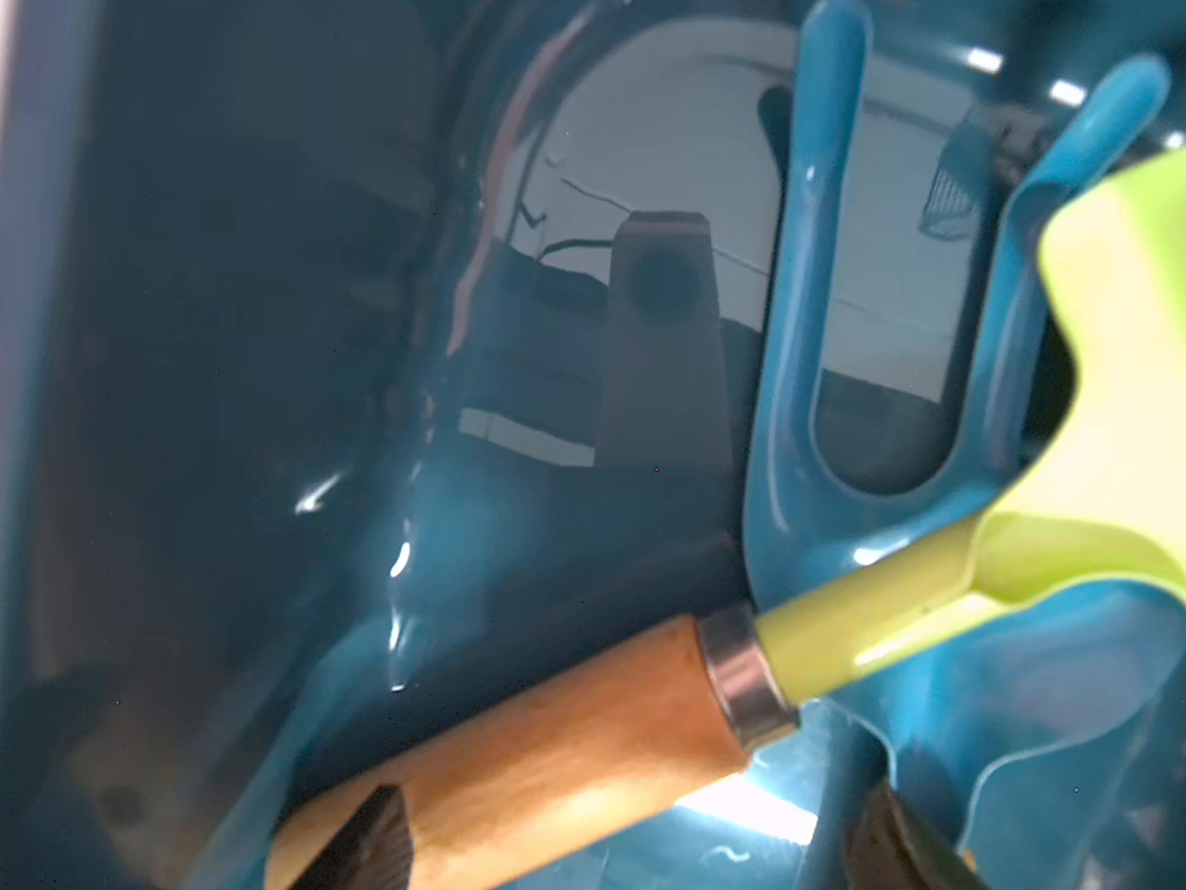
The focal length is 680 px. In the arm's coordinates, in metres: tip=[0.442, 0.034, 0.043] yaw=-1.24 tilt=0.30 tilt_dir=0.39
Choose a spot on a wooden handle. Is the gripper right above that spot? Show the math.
Wooden handle: at (581, 759)
Spot straight below the gripper: (630, 768)
Gap right in the image ≈ -0.007 m
Gap up in the image ≈ 0.001 m
Image right, in the arm's axes = (cos(yaw), sin(yaw)) = (cos(-1.24), sin(-1.24)) = (0.325, -0.946)
Image up, in the arm's axes = (-sin(yaw), cos(yaw)) = (0.946, 0.325)
Move = gap right * image right + gap up * image up = -0.007 * (0.325, -0.946) + 0.001 * (0.946, 0.325) = (-0.001, 0.007) m
Goal = tip + move = (0.442, 0.034) + (-0.001, 0.007) = (0.441, 0.041) m
Length of the move = sqrt((-0.001)^2 + 0.007^2) = 0.007 m
Lined up (within 0.02 m)? 0.007 < 0.02, so yes
